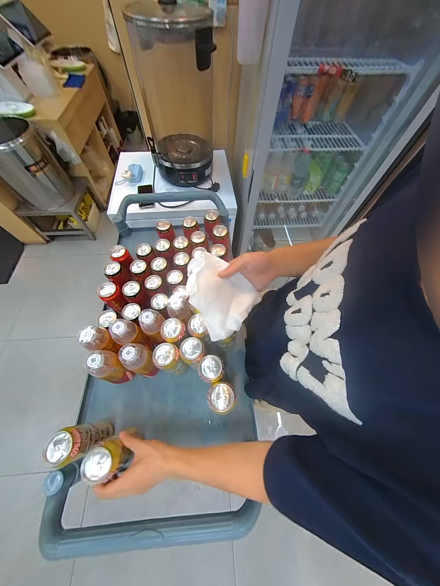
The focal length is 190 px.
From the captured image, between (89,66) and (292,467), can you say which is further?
(89,66)

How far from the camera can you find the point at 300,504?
0.27m

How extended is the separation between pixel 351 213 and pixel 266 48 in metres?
0.79

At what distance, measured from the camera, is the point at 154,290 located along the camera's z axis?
0.62 metres

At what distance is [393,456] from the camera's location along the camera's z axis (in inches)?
6.45

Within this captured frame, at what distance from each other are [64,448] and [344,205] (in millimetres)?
1436

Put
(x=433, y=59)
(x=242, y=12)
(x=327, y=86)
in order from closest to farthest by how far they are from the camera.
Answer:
1. (x=242, y=12)
2. (x=433, y=59)
3. (x=327, y=86)

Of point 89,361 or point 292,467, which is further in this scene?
point 89,361

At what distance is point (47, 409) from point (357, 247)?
1.88 m

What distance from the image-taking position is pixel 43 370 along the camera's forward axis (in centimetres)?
135.1

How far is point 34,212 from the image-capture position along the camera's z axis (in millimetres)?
1515

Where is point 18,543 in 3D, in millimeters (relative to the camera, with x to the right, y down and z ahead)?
(-1068, 1333, 1015)

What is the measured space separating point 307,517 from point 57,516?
47.8 cm

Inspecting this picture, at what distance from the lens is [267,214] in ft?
3.85

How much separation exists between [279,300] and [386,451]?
1.051 ft

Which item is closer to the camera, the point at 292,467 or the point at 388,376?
the point at 388,376

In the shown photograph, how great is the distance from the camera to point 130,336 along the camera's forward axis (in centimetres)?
50.6

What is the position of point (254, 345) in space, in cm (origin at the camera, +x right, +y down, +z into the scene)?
(9.3, 14.0, 51.1)

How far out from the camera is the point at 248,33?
56.2cm

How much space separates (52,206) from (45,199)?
6.7 centimetres

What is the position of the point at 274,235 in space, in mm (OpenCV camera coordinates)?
(379, -396, 1326)

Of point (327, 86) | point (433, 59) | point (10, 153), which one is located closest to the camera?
point (433, 59)

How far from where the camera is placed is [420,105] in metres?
0.65
